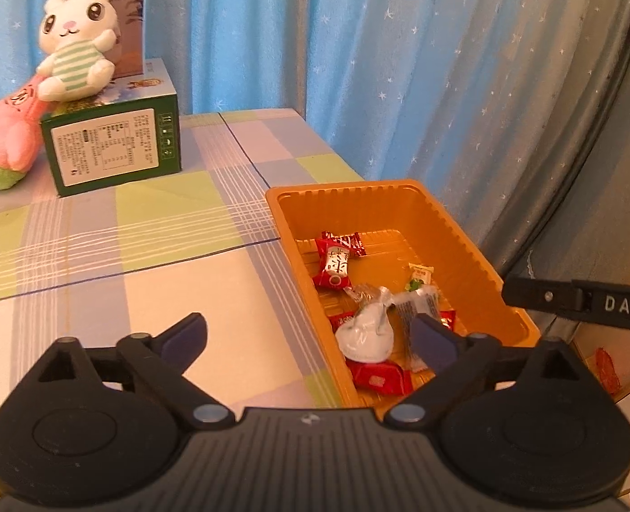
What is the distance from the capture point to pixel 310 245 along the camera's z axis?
41.7 centimetres

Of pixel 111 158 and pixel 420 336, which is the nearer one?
pixel 420 336

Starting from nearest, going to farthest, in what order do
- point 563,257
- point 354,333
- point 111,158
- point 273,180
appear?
point 354,333 → point 111,158 → point 273,180 → point 563,257

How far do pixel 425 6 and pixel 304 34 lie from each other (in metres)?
0.305

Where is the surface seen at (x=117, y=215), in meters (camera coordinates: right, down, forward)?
(-0.264, -0.052, 0.393)

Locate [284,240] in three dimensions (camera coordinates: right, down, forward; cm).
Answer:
(-3.0, -1.5, 32.6)

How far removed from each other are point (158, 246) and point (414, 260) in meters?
0.322

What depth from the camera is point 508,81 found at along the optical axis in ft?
2.547

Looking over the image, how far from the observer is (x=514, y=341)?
0.299m

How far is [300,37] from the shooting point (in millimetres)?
591

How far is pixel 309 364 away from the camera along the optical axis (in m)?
0.309

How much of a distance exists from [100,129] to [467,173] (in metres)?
1.041

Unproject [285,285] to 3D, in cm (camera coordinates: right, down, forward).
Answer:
(-3.2, 3.3, 37.0)

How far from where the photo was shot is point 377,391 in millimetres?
283

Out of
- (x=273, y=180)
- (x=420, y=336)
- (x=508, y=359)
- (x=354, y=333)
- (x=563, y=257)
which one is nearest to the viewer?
(x=508, y=359)

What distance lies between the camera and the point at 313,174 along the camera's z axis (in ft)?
1.745

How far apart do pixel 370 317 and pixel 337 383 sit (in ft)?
0.298

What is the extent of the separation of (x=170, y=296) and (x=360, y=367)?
0.204m

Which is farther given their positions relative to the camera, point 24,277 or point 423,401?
point 24,277

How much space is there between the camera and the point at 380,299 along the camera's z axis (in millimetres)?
338

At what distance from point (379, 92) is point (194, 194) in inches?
21.88

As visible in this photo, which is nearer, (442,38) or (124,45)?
(124,45)

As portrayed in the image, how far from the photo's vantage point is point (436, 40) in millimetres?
682
